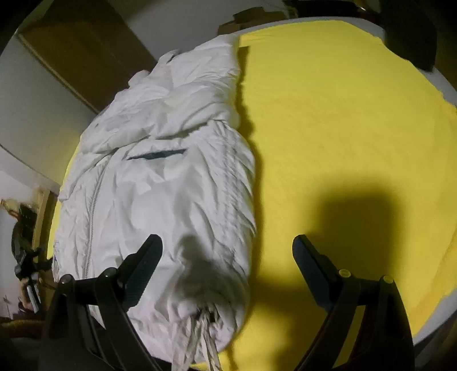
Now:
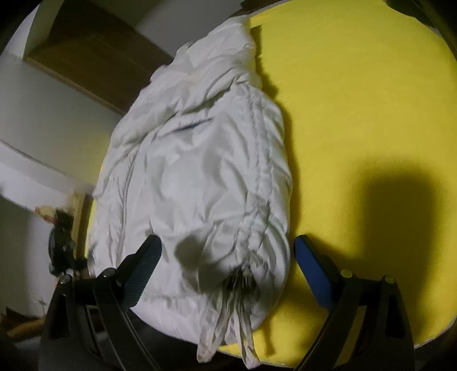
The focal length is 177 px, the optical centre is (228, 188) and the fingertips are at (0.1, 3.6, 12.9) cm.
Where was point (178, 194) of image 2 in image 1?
[148, 228]
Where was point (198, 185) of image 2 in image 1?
[168, 224]
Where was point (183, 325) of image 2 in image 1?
[156, 346]
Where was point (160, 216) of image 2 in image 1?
[129, 246]
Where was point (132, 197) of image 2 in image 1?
[99, 216]
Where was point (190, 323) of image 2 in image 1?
[162, 344]
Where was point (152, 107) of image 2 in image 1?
[126, 124]
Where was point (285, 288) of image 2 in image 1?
[245, 320]
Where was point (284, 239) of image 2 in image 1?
[245, 282]
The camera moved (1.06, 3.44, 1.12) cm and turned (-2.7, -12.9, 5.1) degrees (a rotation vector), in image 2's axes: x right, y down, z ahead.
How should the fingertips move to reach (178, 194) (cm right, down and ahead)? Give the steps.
In image 1: (148, 228)
Lens distortion: too large to triangulate
Depth by eye ≈ 17.8 cm
Right of the camera = (x − centre x) × depth / focal length = (178 − 228) × 17.8 / 177 = -5.0 cm
Down from the camera = (y − centre y) × depth / focal length = (194 − 188) × 17.8 / 177 = 0.6 cm
Offset = (right, down, depth) − fingertips = (-5.0, 0.6, 17.8) − (0.1, 3.6, 12.9) = (-5.1, -3.0, 4.9) cm
Would the fingertips close on that exact spot? no
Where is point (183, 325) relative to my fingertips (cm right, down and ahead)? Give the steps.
In image 1: (156, 346)
Lens distortion: too large to triangulate
Depth by eye ≈ 11.7 cm
Right of the camera ≈ -3.9 cm
Down from the camera ≈ 12.0 cm
Offset = (right, down, depth) − fingertips = (-3.9, 12.0, 11.7) − (0.1, 3.6, 12.9) = (-4.0, 8.4, -1.2) cm
Would the fingertips close on that exact spot? no
